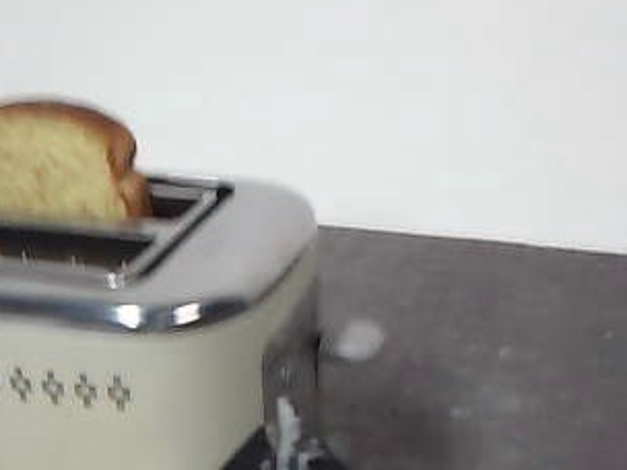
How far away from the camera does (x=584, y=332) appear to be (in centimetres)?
67.4

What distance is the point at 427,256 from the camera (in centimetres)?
80.6

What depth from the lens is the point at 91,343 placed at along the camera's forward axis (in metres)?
0.340

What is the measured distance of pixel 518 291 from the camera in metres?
0.737

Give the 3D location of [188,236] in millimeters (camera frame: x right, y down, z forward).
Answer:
(-53, 0, 396)

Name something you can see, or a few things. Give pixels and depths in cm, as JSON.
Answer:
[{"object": "toaster", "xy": [23, 398], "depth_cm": 35.6}, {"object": "slice", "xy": [44, 161], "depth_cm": 43.6}]

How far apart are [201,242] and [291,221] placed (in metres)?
0.045

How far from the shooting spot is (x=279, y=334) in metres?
0.380

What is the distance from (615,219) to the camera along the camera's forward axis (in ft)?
2.569

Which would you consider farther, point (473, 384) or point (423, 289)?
point (423, 289)

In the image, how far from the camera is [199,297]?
34.4 cm

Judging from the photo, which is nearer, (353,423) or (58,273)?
(58,273)

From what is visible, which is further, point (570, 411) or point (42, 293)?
point (570, 411)

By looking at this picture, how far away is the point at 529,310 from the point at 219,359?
40.9cm

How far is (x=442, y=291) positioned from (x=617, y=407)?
18.9cm

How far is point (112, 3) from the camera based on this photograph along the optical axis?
823 millimetres

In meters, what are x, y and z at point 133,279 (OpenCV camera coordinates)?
(-0.070, 0.017, 0.357)

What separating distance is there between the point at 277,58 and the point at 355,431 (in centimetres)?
36.4
